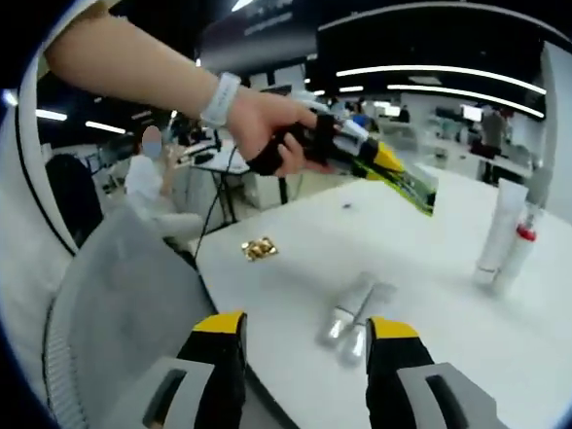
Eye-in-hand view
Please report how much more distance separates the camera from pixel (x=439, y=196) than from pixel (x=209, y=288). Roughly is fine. 24 centimetres
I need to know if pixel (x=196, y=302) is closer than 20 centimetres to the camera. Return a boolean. false
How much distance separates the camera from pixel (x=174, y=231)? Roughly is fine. 120 centimetres
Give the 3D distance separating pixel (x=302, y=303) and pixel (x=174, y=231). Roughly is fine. 118 centimetres
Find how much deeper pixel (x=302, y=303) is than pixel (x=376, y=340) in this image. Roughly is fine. 21 centimetres
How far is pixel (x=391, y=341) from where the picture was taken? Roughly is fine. 7 centimetres
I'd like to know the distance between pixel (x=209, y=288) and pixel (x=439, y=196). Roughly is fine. 73 centimetres
